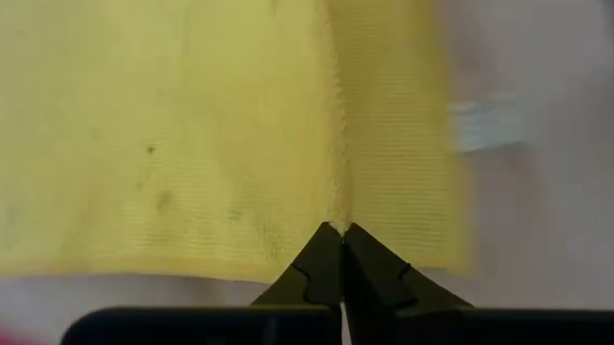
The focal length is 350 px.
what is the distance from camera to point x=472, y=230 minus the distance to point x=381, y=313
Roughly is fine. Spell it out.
seven centimetres
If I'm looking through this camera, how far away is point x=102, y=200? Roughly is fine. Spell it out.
fifteen centimetres
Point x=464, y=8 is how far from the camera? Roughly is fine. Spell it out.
fifteen centimetres
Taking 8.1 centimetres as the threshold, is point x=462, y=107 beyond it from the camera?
yes
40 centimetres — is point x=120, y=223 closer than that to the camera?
yes
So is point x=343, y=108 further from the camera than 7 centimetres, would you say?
yes
